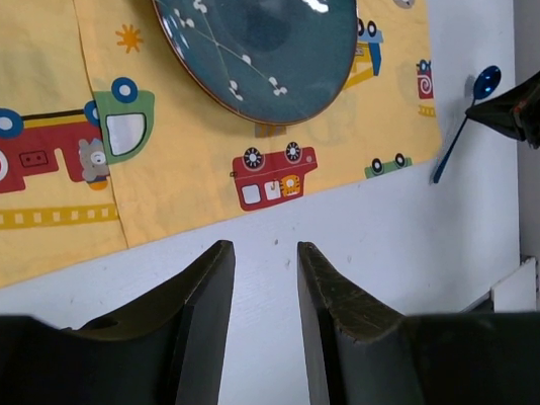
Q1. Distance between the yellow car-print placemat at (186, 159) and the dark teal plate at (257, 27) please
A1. ~132 mm

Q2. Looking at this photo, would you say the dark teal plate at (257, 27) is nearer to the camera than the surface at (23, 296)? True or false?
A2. False

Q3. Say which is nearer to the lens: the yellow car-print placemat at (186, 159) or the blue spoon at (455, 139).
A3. The yellow car-print placemat

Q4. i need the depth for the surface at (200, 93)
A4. ~323 mm

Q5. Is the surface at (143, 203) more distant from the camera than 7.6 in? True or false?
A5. True

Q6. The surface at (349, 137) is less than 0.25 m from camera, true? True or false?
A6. False

